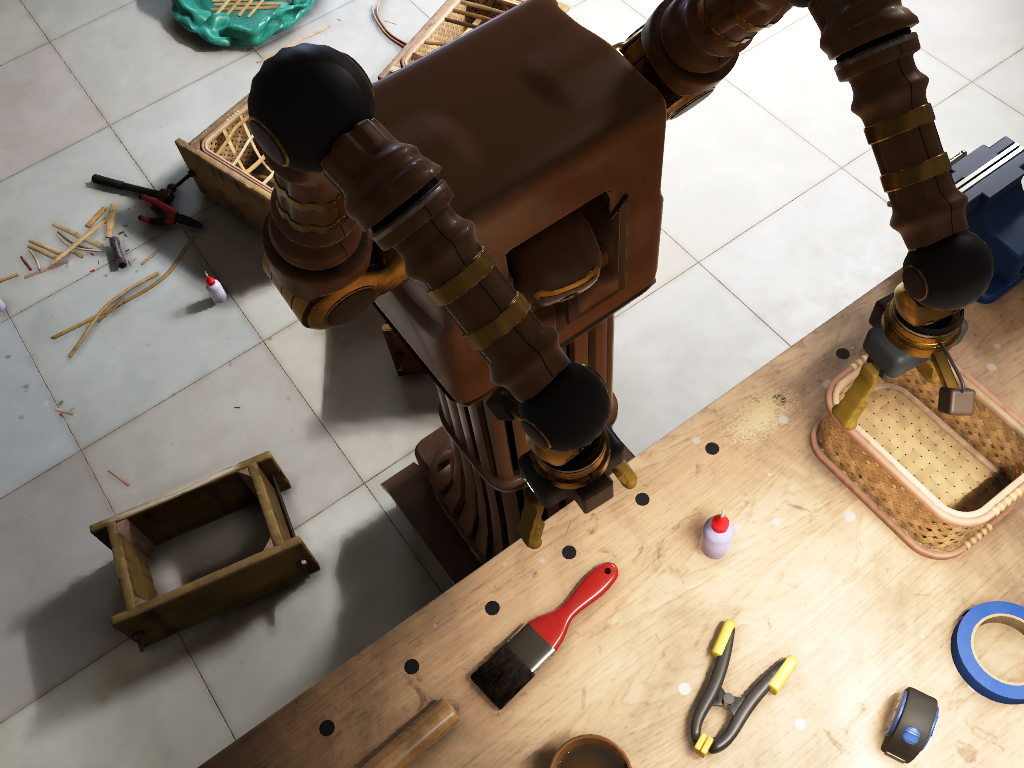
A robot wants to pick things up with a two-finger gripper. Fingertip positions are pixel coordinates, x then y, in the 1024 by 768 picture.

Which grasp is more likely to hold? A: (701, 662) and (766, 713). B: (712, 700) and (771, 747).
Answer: A

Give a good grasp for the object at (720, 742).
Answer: [[698, 677], [762, 717]]

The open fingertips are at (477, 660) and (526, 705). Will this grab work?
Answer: No

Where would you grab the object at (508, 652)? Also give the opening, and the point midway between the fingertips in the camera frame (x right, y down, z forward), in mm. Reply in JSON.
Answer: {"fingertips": [[520, 615], [568, 660]], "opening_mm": 80, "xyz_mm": [39, 307, 1171]}

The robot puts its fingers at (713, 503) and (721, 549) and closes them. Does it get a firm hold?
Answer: Yes

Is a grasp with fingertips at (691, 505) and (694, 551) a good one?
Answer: No

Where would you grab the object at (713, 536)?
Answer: [[702, 513], [733, 541]]

